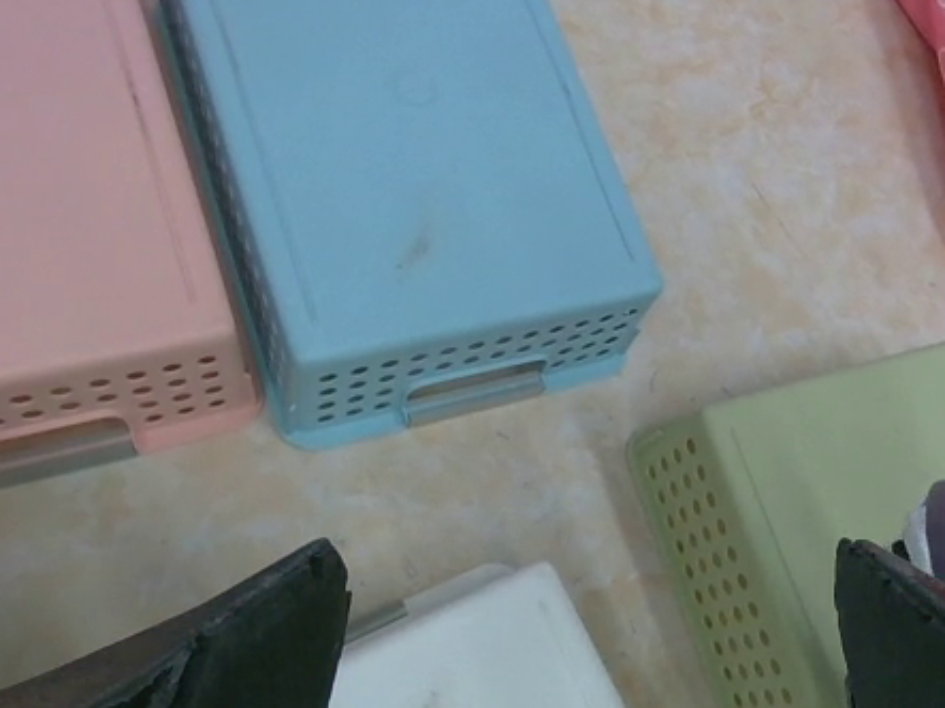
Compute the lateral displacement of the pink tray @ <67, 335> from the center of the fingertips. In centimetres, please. 21.4cm to the left
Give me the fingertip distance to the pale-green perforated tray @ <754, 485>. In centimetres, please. 27.7cm
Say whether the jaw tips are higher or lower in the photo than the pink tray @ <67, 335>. lower
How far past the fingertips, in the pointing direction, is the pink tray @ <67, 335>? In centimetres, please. 17.0cm
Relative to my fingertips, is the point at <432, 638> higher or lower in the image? lower
